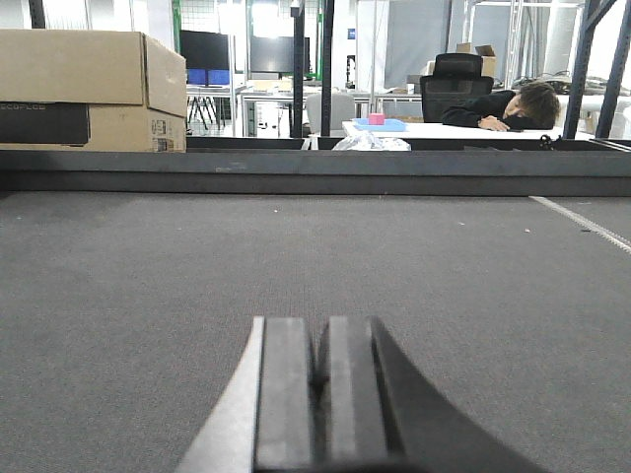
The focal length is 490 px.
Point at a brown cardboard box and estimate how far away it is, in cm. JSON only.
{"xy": [128, 79], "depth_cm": 87.6}
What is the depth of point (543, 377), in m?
0.386
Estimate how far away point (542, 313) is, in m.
0.485
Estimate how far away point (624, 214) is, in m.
0.797
